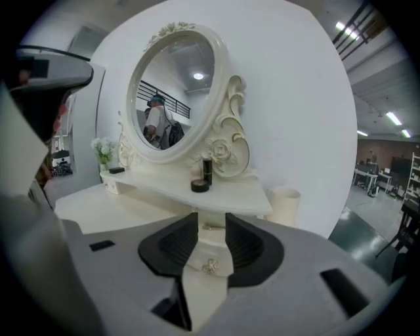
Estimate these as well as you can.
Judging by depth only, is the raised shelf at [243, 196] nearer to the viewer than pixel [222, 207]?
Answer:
No
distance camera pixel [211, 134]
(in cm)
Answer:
29.1 cm
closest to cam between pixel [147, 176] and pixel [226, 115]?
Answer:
Pixel [226, 115]
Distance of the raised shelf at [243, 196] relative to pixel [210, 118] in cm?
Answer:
22.5 cm
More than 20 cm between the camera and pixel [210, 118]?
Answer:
Yes
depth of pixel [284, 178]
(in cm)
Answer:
29.8 cm
